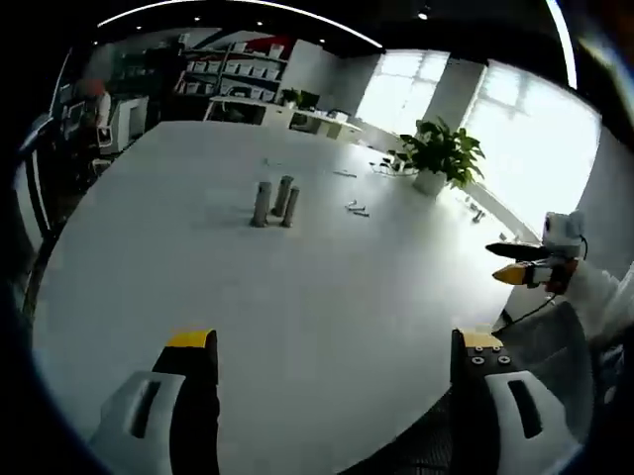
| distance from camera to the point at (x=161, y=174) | 269mm. |
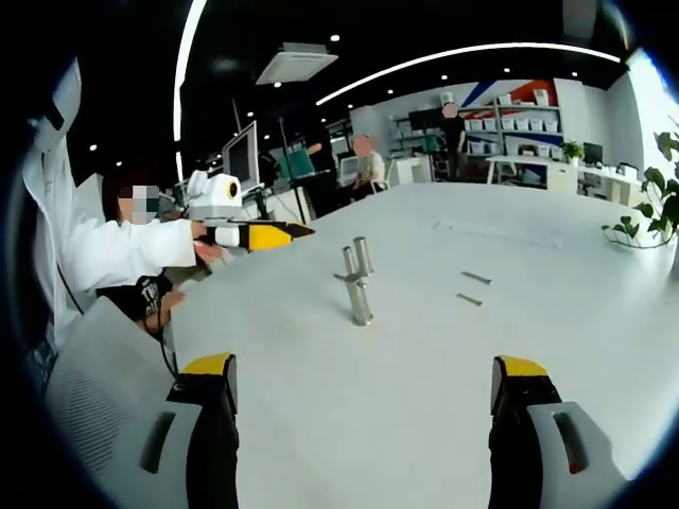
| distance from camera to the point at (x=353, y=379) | 198mm. |
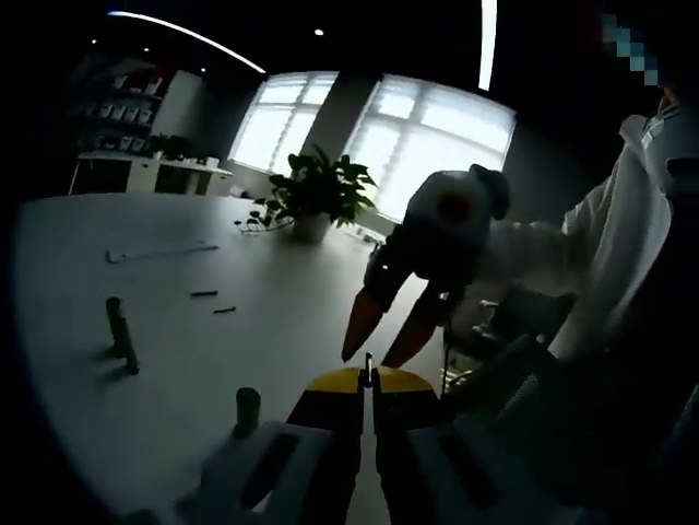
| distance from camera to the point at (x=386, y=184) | 2518mm. |
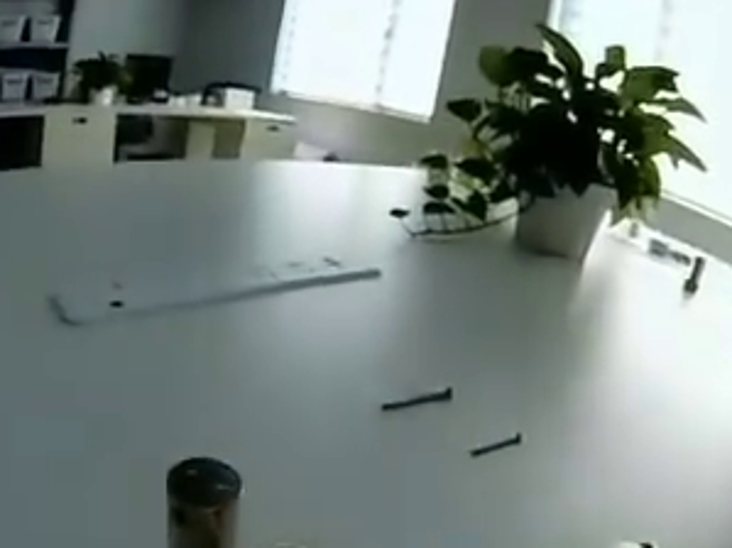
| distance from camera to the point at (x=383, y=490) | 214mm. |
